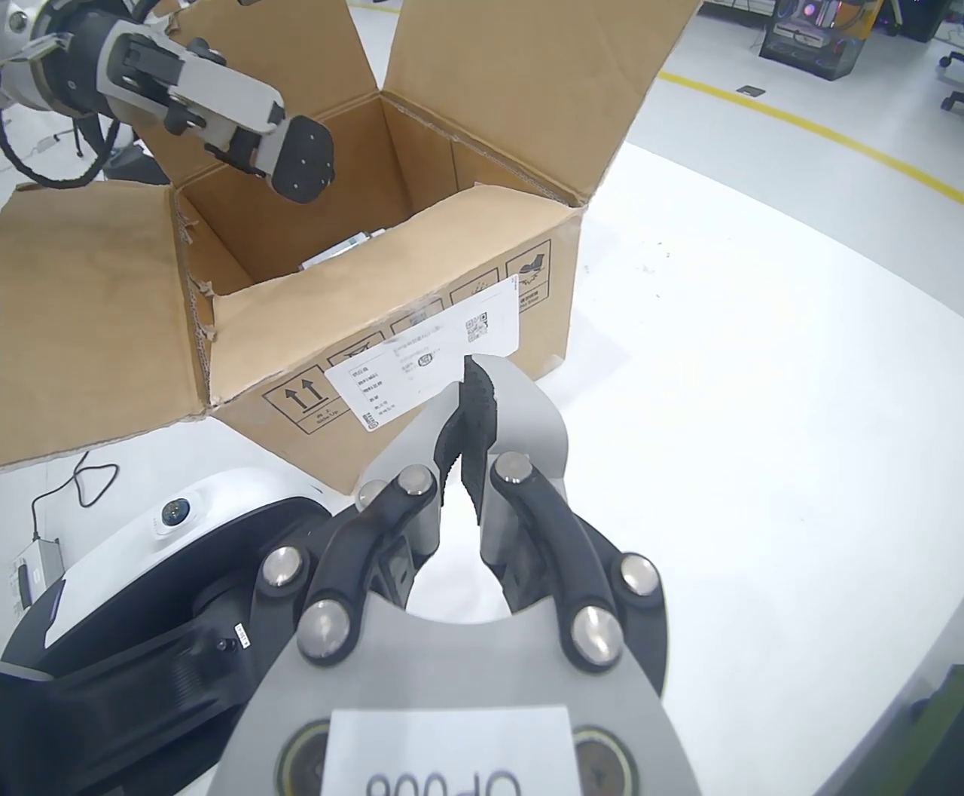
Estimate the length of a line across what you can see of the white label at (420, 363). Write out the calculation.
Physical size ≈ 12.8 cm
Edges: (345, 402), (518, 314)
Size in the image = √((518 - 345)² + (402 - 314)²) = 194 px
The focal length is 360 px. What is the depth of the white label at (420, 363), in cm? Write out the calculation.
Distance = focal length · physical size / size in the image = 360 · 12.8 / 194 = 23.8 cm
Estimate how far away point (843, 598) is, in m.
0.216
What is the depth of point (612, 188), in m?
0.466
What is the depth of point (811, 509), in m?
0.247
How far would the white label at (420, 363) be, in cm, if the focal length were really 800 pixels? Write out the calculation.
Distance = focal length · physical size / size in the image = 800 · 12.8 / 194 = 52.8 cm
